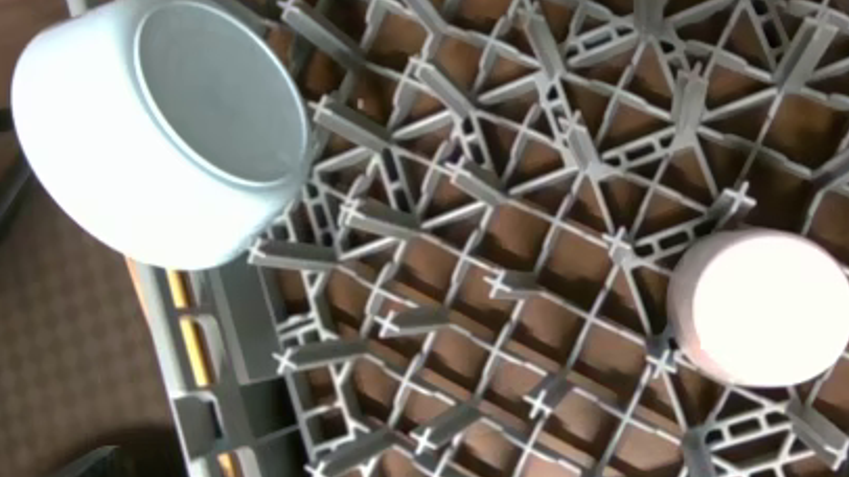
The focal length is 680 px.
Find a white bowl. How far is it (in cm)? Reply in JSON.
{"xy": [157, 107], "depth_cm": 24.3}
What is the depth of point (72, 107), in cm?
23.6
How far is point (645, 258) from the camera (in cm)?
35.6
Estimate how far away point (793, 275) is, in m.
0.253
